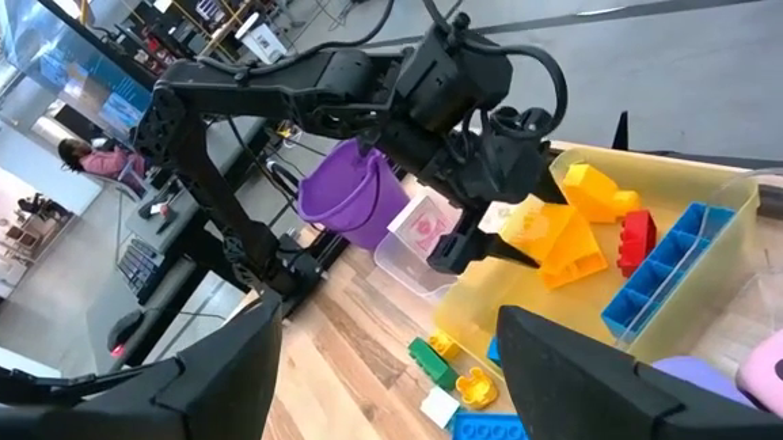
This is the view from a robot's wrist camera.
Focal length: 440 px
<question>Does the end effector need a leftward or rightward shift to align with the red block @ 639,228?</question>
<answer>Right.</answer>
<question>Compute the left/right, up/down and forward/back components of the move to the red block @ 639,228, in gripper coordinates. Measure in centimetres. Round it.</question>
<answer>Right: 27 cm, down: 7 cm, forward: 30 cm.</answer>
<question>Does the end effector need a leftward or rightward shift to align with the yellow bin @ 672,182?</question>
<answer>Right.</answer>
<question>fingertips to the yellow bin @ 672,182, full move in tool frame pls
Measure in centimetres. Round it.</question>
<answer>Right: 30 cm, down: 3 cm, forward: 32 cm.</answer>
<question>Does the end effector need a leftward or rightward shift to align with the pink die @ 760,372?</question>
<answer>Right.</answer>
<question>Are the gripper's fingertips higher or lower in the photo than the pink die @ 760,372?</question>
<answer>Higher.</answer>
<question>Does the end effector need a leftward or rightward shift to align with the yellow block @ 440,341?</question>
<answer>Right.</answer>
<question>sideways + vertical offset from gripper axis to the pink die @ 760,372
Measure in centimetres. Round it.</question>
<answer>Right: 24 cm, down: 11 cm.</answer>
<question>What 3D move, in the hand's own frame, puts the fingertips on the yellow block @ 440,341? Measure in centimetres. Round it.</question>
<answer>Right: 10 cm, down: 23 cm, forward: 35 cm.</answer>
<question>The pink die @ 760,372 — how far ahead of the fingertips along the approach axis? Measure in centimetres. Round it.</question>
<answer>13 cm.</answer>
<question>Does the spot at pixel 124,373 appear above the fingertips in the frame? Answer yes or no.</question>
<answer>No.</answer>
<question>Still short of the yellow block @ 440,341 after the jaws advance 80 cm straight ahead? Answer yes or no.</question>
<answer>No.</answer>
